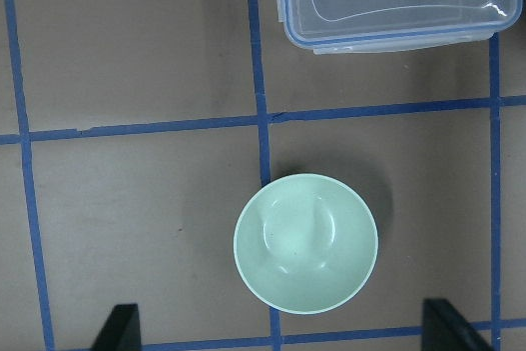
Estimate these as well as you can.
Relative to the gripper, the green bowl near (304, 241) is on the right.
The range from the camera to the green bowl near (304, 241) is 481 millimeters.
